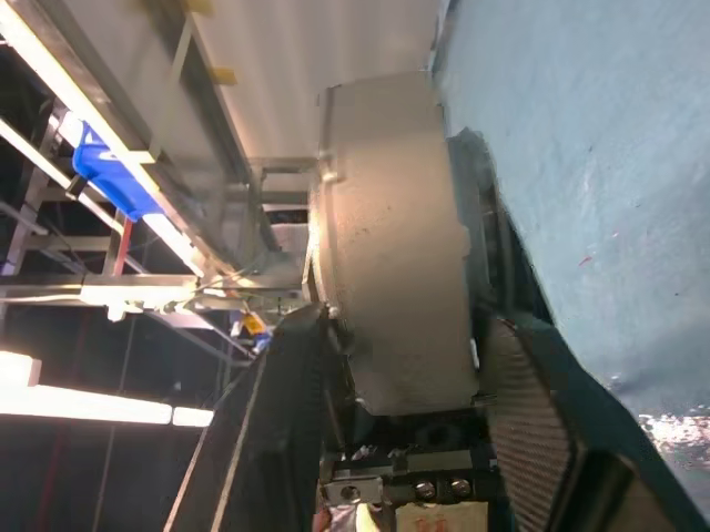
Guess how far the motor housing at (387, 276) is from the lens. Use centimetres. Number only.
9
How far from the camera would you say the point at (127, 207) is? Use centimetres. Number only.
73
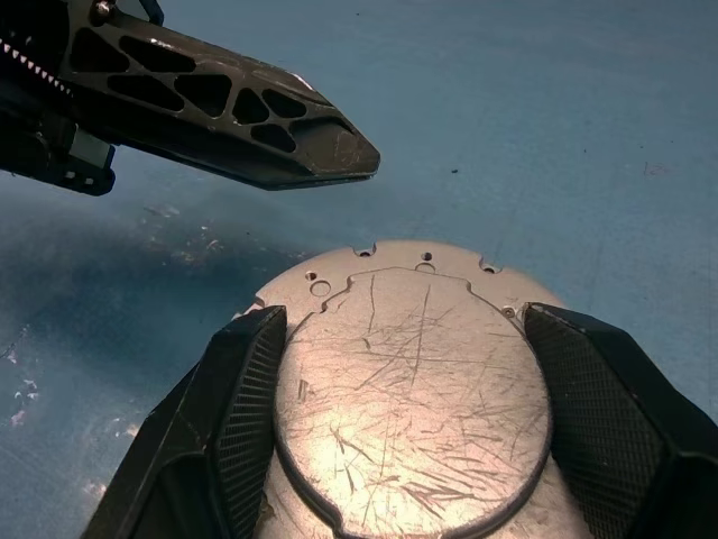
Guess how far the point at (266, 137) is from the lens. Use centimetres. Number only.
10
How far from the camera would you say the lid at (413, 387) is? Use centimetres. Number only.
9
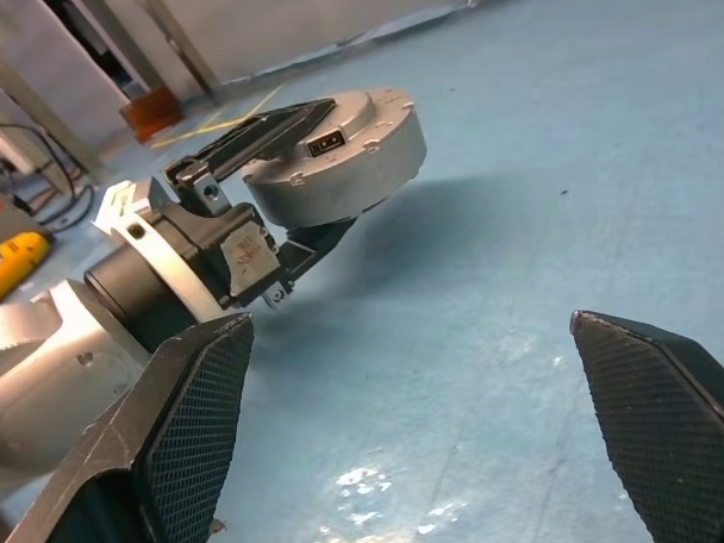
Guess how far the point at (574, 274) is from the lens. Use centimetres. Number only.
21
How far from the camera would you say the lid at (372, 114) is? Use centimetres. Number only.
22
